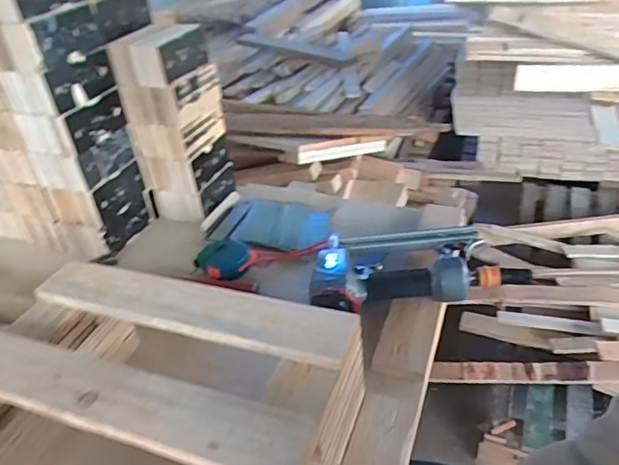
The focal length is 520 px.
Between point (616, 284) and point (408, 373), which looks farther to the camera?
point (616, 284)

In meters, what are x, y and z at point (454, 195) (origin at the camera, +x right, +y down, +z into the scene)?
(0.487, -0.125, 1.736)

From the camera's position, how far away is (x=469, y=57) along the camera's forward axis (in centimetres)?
151.6

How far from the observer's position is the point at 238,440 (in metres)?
0.394

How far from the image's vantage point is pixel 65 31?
2.261 ft

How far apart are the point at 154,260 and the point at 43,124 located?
252 mm

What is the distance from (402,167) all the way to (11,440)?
129.7cm

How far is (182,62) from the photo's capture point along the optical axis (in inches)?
31.43

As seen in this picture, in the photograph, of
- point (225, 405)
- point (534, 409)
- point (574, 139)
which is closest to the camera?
point (225, 405)

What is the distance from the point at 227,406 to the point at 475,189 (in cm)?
150.5

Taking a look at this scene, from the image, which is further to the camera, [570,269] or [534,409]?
[570,269]

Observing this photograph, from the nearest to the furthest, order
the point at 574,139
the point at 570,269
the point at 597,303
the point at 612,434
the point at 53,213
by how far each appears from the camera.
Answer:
the point at 612,434
the point at 53,213
the point at 597,303
the point at 570,269
the point at 574,139

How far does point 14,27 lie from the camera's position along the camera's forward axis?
0.638 m

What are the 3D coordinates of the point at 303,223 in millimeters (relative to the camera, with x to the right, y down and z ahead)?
(-9, -15, 842)

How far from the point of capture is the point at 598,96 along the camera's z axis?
1337mm

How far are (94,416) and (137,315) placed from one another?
0.118 metres

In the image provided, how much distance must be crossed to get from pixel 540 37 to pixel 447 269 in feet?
4.490

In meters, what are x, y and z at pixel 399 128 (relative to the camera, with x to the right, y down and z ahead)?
(0.235, -0.273, 1.356)

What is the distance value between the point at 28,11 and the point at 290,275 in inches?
18.72

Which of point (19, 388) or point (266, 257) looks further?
point (266, 257)

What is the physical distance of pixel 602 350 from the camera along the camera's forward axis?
1.122 metres

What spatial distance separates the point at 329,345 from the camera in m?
0.464

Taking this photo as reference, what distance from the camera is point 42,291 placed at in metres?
0.570
